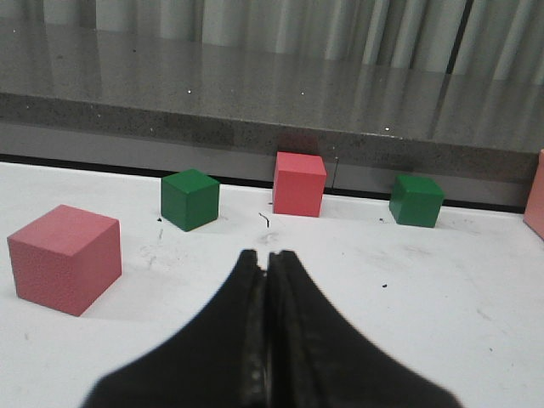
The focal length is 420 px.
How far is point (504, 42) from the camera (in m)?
1.117
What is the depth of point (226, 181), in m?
0.590
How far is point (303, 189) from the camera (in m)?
0.509
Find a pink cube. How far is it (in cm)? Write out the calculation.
Position in the image: (65, 254)
Edges: (8, 242), (120, 274)
Span in the image = √((120 - 8)² + (274 - 242)²) = 116 px
True span ≈ 9.4 cm
Distance from the camera = focal length × true span / span in the image = 420 × 9.4 / 116 = 34.0 cm
